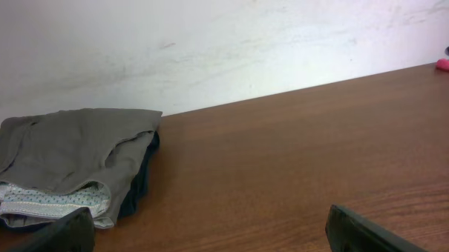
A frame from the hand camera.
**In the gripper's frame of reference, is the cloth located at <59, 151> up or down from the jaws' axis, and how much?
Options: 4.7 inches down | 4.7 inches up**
4.7 inches down

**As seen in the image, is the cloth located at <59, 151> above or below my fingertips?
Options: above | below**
above

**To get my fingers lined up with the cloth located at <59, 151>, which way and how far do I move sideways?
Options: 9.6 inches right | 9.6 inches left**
9.6 inches left

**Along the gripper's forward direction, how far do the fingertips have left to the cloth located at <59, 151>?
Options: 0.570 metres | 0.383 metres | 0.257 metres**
0.257 metres

